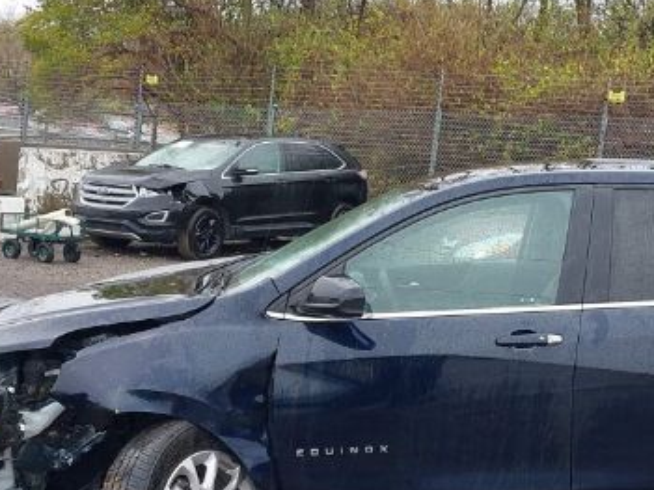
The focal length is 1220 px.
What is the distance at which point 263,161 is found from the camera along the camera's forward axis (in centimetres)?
1673

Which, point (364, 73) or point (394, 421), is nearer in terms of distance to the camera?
point (394, 421)

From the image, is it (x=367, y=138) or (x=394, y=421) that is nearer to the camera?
(x=394, y=421)

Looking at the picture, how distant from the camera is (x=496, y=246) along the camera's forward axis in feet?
15.2

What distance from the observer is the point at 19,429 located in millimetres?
4568

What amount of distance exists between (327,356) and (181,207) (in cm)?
1144

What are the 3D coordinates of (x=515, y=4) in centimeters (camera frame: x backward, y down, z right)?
(-2451, -485, 380)

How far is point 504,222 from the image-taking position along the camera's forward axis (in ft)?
15.3

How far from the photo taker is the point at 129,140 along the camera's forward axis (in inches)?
843

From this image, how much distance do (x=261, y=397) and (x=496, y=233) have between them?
1082mm

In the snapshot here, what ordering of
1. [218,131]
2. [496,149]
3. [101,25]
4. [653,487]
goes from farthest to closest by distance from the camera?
[101,25]
[218,131]
[496,149]
[653,487]

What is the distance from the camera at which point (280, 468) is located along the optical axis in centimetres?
445

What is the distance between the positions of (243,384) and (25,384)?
0.84 m

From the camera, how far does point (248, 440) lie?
175 inches

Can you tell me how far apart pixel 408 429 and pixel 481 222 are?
33.6 inches

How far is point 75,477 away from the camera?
456cm

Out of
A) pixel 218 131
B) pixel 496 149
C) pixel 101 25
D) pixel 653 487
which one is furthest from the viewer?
pixel 101 25

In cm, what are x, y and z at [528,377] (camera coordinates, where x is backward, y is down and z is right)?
(-439, 48, 73)

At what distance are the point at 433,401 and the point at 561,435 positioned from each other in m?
0.49

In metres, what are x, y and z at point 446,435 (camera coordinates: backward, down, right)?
(-4.41, 0.69, 0.43)

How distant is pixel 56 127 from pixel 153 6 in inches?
232

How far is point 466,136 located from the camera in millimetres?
18565

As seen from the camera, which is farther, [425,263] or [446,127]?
[446,127]
